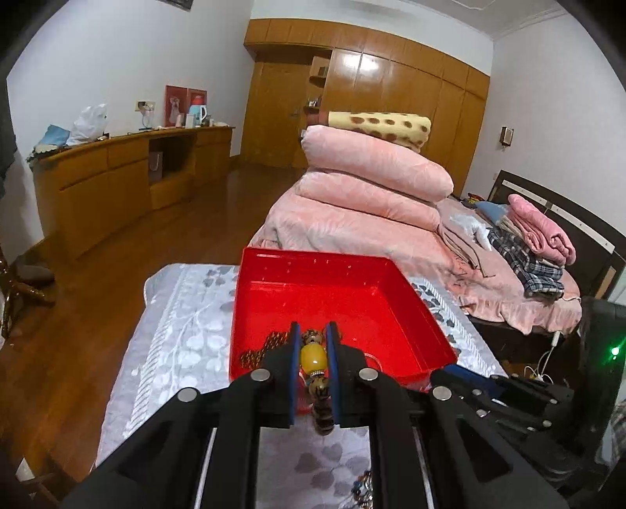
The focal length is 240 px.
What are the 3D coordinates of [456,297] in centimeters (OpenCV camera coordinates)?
(56.6, 12.3, 82.4)

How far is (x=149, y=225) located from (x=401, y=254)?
5.201 ft

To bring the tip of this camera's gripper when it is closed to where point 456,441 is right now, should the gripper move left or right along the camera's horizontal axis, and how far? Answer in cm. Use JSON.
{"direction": "right", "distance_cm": 3.6}

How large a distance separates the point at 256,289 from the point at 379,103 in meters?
3.245

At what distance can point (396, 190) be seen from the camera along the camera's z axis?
918 millimetres

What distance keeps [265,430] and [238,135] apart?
13.223ft

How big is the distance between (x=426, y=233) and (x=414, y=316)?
2.380 feet

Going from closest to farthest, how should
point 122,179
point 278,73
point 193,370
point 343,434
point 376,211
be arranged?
point 343,434
point 193,370
point 376,211
point 122,179
point 278,73

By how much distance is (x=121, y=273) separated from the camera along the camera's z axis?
964 mm

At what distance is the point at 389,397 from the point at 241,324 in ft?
0.854

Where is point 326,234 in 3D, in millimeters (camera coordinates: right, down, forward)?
(45, -105, 784)

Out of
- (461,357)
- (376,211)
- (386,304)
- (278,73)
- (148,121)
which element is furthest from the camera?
(278,73)

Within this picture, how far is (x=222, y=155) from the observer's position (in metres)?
2.326

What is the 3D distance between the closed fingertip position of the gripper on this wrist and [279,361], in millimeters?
47

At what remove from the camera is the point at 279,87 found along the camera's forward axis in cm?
295.9

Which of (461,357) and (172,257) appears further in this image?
(172,257)

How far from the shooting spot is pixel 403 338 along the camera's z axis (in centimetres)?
34.3

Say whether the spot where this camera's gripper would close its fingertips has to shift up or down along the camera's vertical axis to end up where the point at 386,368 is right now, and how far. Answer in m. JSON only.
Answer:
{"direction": "down", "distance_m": 0.101}

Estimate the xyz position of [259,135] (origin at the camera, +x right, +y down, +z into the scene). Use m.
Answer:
(-0.859, -2.110, 3.411)

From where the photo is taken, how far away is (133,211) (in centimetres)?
128.5

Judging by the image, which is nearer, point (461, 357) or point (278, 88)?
point (461, 357)

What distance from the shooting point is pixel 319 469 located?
0.168m

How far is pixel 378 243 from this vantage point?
78.7cm

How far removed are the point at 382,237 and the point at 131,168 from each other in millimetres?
1550

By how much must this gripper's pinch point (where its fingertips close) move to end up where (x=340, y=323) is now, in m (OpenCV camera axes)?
(0.041, 0.050, 0.220)

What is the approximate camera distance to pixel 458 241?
871 mm

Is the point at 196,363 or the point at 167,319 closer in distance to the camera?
the point at 196,363
